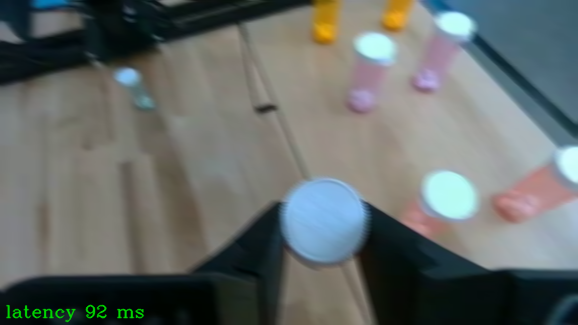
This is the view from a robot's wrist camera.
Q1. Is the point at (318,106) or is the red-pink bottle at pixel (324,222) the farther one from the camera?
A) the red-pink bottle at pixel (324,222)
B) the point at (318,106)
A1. B

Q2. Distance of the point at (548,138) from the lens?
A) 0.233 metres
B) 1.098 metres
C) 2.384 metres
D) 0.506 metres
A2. A

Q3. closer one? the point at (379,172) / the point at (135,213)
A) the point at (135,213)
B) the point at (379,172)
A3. B

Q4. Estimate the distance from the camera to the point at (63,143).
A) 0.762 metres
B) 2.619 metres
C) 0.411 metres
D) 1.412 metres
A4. C

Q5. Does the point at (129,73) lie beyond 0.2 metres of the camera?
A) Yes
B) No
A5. A

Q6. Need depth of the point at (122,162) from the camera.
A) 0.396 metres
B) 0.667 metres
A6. A

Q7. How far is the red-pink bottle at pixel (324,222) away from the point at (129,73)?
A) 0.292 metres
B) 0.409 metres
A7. B

